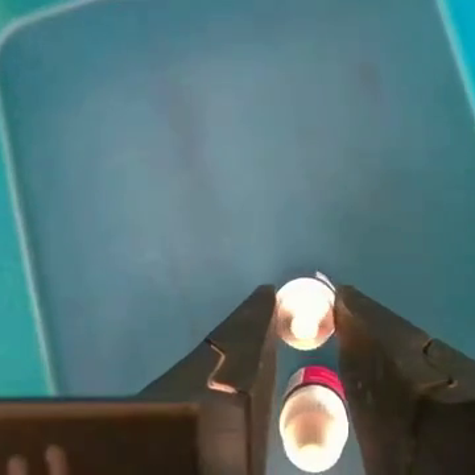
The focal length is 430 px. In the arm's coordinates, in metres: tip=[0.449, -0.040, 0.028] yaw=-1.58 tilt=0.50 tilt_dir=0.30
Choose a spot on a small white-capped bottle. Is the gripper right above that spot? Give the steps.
Small white-capped bottle: at (305, 294)
Going straight down, the gripper lands at: (313, 309)
Gap right in the image ≈ -0.002 m
Gap up in the image ≈ 0.003 m
Image right, in the arm's axes = (cos(yaw), sin(yaw)) = (cos(-1.58), sin(-1.58)) = (-0.009, -1.000)
Image up, in the arm's axes = (-sin(yaw), cos(yaw)) = (1.000, -0.009)
Move = gap right * image right + gap up * image up = -0.002 * (-0.009, -1.000) + 0.003 * (1.000, -0.009) = (0.003, 0.002) m
Target = tip + move = (0.449, -0.040) + (0.003, 0.002) = (0.452, -0.038) m
Distance to move = sqrt(0.003^2 + 0.002^2) = 0.004 m
Lined up (within 0.02 m)? 0.004 < 0.02, so yes
